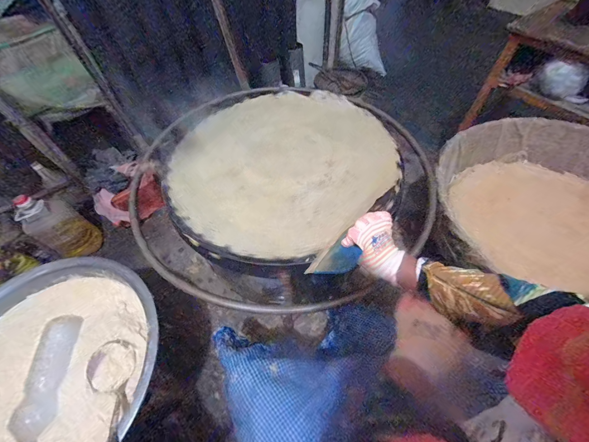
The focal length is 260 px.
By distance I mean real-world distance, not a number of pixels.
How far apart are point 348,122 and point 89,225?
115.9cm

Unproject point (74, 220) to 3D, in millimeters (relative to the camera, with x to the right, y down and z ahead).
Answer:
(-907, -2, 1067)

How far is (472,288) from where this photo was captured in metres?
0.38

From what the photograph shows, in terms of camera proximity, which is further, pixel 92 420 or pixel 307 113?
pixel 307 113

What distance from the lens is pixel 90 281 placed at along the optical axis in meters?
0.73

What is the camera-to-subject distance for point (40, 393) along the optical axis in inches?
23.16

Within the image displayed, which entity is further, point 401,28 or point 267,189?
point 401,28

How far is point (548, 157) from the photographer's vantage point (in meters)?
0.89

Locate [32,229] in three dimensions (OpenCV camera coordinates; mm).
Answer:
(-973, 29, 963)

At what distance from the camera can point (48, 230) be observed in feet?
3.27

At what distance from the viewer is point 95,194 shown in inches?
42.53

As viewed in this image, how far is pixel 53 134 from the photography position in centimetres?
100.4

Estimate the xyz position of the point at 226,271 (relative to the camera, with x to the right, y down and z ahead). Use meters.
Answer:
(-0.146, 0.108, 0.558)

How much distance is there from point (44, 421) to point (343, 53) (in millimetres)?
2108

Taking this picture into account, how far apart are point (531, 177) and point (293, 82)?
109.1 centimetres

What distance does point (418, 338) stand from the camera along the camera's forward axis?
387mm

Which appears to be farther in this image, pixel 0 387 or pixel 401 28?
pixel 401 28

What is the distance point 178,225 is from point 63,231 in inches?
31.15

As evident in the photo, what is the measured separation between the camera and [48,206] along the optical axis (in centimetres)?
98.7

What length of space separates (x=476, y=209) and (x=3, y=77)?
163.0cm

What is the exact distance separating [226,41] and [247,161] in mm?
586

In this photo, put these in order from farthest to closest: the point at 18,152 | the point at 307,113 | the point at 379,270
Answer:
the point at 18,152, the point at 307,113, the point at 379,270

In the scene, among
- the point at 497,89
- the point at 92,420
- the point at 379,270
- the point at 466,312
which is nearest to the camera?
the point at 466,312
